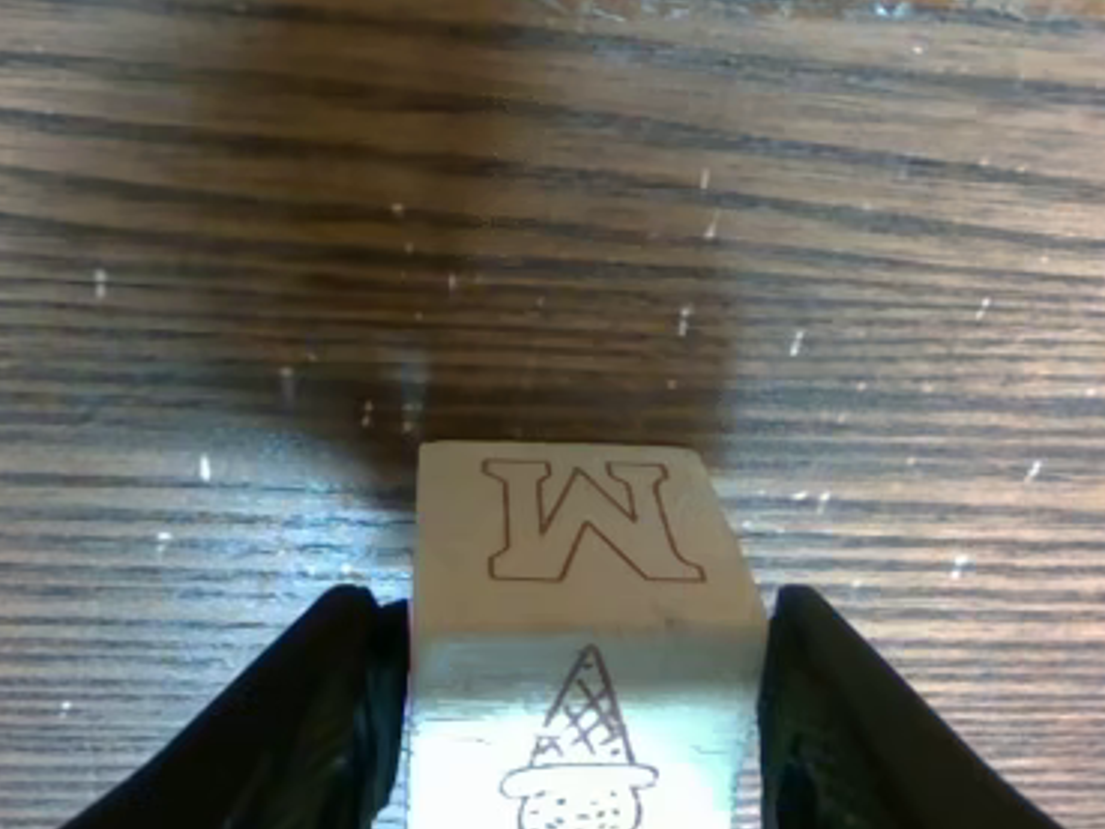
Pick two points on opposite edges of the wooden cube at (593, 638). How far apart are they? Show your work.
Physical size ≈ 3.0 cm
Edge pixels: (414, 638), (765, 638)
Size in pixels = 765 − 414 = 351 px
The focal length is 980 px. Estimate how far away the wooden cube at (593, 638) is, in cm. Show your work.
Depth = focal length × physical size / size in pixels = 980 × 3.0 / 351 = 8.4 cm
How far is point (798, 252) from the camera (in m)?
0.102
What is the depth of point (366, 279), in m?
0.099
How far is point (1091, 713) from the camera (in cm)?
13.1
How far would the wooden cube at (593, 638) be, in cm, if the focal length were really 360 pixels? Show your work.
Depth = focal length × physical size / size in pixels = 360 × 3.0 / 351 = 3.1 cm
